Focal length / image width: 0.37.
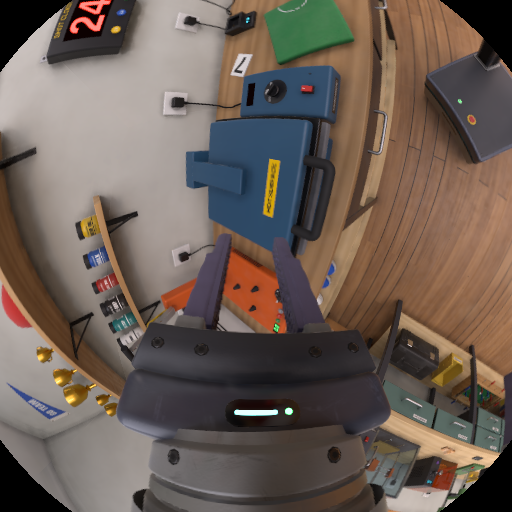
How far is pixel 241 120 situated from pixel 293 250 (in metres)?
0.318

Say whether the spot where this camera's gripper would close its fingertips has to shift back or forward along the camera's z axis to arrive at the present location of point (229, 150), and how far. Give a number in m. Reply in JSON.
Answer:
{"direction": "forward", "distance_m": 0.233}

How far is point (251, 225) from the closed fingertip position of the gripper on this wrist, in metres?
0.283

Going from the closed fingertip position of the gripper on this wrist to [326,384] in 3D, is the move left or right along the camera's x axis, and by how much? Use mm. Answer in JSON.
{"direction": "right", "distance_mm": 24}

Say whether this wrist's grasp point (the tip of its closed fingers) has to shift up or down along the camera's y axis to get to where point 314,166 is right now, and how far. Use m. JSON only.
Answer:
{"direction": "up", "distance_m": 0.143}

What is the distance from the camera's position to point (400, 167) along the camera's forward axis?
81.2cm

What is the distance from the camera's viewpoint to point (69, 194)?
0.332m

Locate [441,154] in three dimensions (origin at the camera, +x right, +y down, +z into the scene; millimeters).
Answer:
(1048, -573, 587)

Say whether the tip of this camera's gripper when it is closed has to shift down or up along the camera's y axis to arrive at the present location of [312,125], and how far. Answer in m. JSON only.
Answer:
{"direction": "up", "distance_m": 0.220}

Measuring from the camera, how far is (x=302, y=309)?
0.087 m

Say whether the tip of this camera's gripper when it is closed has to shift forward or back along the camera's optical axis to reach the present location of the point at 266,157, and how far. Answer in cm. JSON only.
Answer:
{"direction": "forward", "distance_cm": 17.5}

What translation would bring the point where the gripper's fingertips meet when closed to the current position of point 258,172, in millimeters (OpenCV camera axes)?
(8, -164, 203)

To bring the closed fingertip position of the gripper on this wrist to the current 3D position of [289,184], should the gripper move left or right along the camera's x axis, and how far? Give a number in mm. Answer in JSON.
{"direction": "right", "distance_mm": 66}

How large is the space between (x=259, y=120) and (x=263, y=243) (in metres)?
0.274

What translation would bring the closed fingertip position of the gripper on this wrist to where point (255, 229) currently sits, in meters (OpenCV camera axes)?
(0.002, -0.051, 0.272)

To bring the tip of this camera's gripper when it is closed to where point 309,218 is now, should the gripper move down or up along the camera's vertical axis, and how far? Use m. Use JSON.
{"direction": "up", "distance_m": 0.072}

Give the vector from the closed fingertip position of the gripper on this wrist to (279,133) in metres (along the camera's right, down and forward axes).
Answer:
(0.047, -0.217, 0.133)

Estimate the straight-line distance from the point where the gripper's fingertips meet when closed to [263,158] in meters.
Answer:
0.260

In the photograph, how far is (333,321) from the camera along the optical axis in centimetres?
157.0

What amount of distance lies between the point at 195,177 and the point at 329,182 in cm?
38.6
